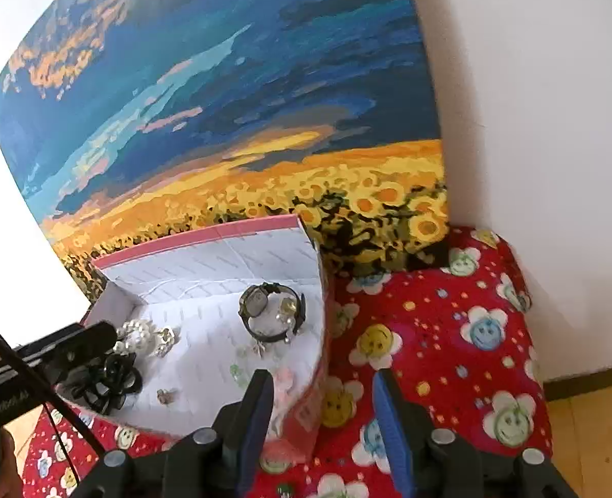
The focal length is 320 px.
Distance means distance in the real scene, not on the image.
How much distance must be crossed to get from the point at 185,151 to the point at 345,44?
0.491 ft

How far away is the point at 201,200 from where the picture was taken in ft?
0.873

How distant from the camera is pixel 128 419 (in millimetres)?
232

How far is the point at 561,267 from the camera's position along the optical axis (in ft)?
0.943

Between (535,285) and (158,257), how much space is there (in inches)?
17.19

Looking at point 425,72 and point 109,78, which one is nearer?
point 425,72

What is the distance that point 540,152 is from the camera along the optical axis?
22.3 centimetres

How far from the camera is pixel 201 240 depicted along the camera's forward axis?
267 millimetres

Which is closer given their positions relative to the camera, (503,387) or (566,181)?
(503,387)

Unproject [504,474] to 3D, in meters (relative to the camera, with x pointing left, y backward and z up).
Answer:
(-0.052, -0.053, -0.056)

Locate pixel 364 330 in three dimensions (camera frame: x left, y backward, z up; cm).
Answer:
(-4.6, -23.5, -6.3)

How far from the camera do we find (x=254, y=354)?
0.811ft

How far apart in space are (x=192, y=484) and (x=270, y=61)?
0.230 meters

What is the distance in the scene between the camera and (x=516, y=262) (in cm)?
30.1

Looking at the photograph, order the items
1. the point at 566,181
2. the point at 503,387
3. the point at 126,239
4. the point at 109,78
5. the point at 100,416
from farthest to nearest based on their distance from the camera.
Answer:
the point at 126,239 → the point at 566,181 → the point at 109,78 → the point at 100,416 → the point at 503,387

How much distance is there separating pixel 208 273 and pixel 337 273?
0.130 m

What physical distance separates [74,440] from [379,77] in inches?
17.53

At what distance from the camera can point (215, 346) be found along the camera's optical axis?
10.54 inches

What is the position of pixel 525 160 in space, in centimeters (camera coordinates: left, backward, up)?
(-20.0, -23.2, 9.2)

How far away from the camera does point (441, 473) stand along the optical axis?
0.057 meters

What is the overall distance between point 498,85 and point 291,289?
0.254 metres

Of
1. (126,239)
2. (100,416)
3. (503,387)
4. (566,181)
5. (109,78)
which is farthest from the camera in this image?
(126,239)

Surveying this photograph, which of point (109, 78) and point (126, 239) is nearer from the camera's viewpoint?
point (109, 78)
